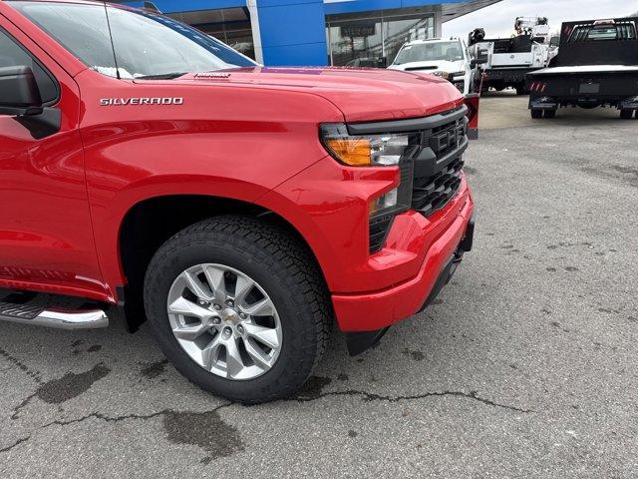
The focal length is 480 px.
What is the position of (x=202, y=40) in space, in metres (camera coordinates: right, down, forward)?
(-0.81, -1.39, 3.38)

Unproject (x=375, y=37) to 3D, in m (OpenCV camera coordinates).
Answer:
(2.36, -8.45, 20.28)

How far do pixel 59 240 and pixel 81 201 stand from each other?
30cm

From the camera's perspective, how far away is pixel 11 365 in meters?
2.74

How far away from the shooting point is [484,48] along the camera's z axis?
721 inches

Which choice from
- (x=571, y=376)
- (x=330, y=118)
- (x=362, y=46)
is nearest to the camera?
(x=330, y=118)

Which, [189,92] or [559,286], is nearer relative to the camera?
[189,92]

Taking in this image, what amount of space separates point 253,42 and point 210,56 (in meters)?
14.7

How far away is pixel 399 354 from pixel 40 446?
1.77 meters

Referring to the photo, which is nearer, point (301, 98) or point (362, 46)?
point (301, 98)

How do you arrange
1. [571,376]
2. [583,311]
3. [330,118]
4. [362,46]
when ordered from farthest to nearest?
[362,46] > [583,311] > [571,376] > [330,118]

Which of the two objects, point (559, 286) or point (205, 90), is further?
point (559, 286)

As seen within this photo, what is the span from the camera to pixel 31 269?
8.39 ft

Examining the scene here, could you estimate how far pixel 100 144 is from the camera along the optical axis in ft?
6.89

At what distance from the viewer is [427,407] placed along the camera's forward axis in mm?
2248

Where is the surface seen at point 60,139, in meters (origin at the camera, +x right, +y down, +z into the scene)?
(-1.15, -0.45, 2.16)

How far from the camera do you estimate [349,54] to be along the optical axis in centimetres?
2025

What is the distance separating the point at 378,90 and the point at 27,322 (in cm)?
206

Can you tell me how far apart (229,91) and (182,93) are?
0.67 feet

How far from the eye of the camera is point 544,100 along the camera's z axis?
10500 millimetres

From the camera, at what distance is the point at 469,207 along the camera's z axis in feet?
9.26

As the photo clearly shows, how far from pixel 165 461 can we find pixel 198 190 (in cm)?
113

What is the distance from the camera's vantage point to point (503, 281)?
3434 mm
